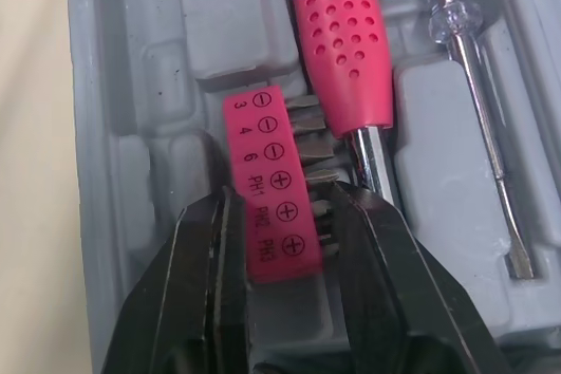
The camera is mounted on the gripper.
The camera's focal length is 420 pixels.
How long do you think the pink bit strip is?
(A) 2 centimetres
(B) 3 centimetres
(C) 5 centimetres

C

How far from the pink bit strip is the pink screwdriver?
(A) 4 centimetres
(B) 5 centimetres
(C) 8 centimetres

A

